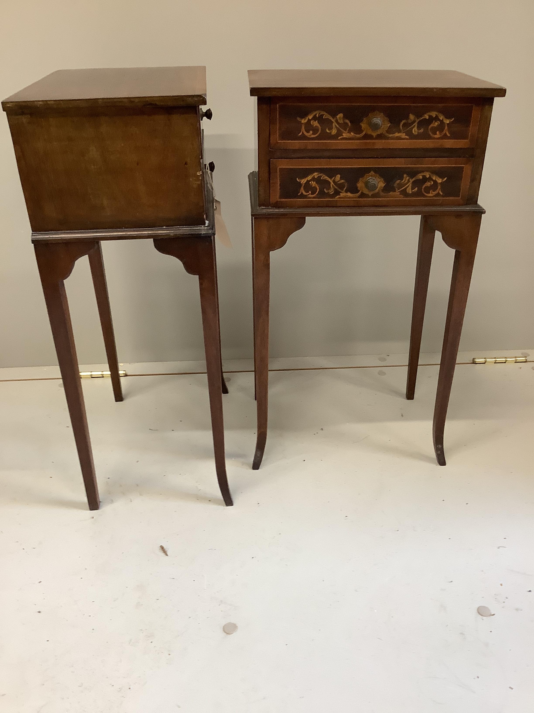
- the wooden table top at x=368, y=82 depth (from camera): 1402 mm
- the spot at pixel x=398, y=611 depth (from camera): 1390 mm
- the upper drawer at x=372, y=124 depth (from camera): 1389 mm
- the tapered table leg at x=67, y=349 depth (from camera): 1456 mm
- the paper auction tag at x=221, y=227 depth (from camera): 1479 mm
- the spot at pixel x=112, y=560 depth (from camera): 1486 mm
